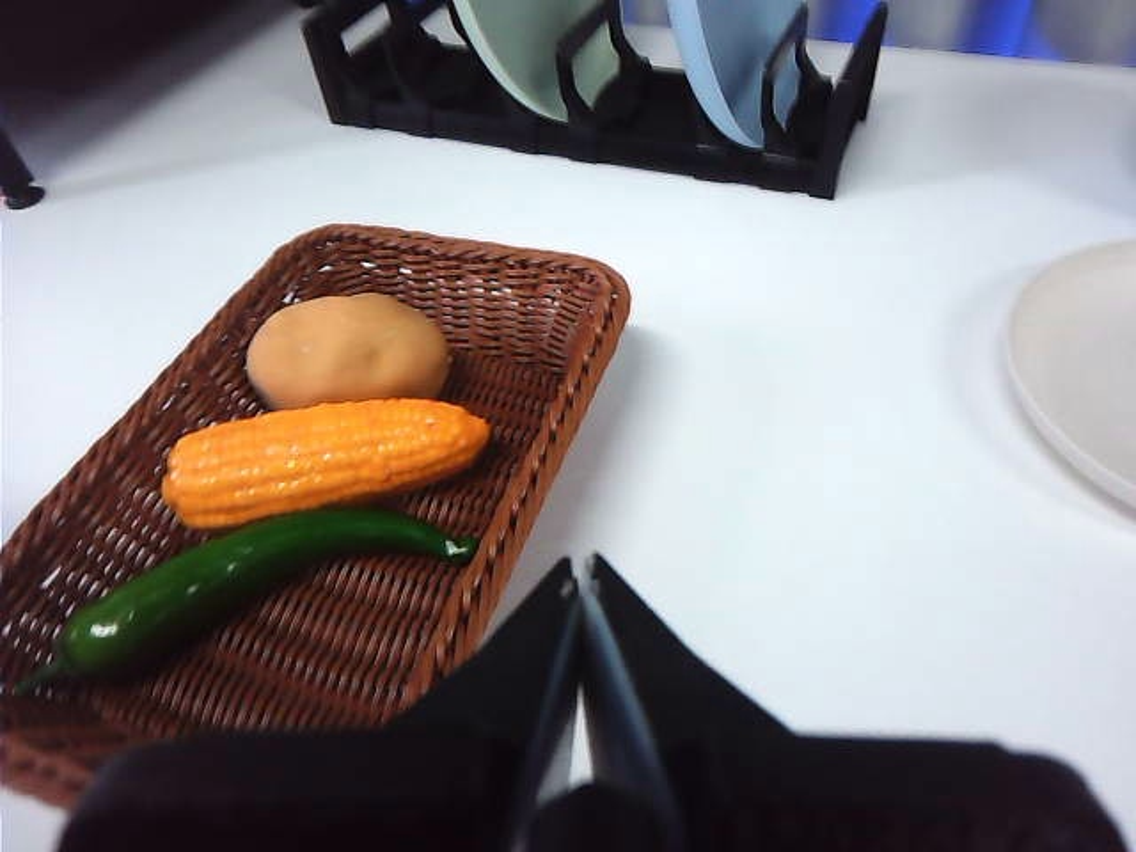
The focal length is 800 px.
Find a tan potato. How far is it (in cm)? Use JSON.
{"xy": [347, 348], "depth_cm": 35.9}
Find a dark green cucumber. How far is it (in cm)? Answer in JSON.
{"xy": [233, 575], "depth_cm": 32.2}
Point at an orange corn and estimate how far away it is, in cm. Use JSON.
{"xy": [325, 458], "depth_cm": 34.1}
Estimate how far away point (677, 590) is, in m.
0.352
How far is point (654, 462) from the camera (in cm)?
40.1
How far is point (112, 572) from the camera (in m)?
0.338
